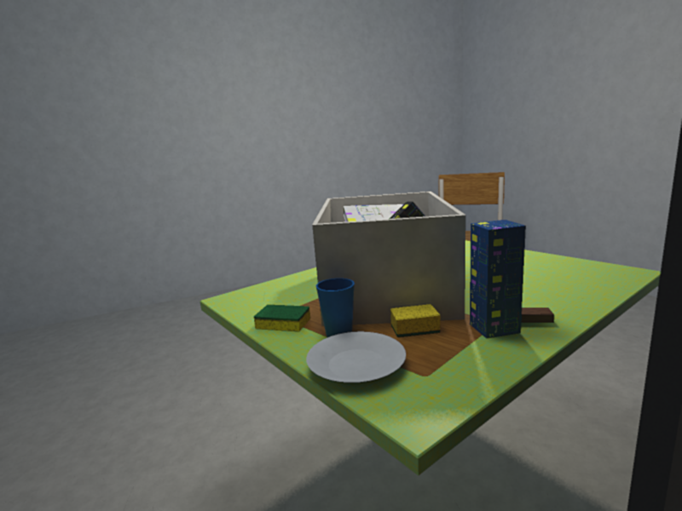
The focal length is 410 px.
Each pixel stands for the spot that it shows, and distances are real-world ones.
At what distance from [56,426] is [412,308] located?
1.807 m

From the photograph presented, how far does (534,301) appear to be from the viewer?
904 mm

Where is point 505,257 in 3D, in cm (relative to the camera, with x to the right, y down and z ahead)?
(29.2, 0.4, 72.0)

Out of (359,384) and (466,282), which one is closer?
(359,384)

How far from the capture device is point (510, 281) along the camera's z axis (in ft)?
2.409

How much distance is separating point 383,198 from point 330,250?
41.5cm

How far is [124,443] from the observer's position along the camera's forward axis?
5.369ft

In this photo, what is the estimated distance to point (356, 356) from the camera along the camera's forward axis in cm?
72.1

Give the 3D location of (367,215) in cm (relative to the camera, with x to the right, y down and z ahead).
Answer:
(6.8, -10.2, 102.2)

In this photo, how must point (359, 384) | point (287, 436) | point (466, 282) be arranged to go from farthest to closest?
point (287, 436)
point (466, 282)
point (359, 384)

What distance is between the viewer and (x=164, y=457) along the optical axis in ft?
5.054

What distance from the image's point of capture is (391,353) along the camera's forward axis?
706mm

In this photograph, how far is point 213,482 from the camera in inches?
55.39

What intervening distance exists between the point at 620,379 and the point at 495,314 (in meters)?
1.493

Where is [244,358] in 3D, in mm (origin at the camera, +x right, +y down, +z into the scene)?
(-533, 571, 2232)

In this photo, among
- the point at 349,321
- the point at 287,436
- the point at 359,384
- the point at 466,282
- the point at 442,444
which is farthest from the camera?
the point at 287,436

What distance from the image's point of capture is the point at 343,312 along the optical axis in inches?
30.66

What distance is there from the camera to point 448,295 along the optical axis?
0.830 meters

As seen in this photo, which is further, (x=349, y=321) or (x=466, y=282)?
(x=466, y=282)

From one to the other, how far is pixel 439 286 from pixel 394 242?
5.20 inches

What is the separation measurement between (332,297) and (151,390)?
1646 millimetres

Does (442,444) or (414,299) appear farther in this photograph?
(414,299)

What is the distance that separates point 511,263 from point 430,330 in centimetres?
19.7
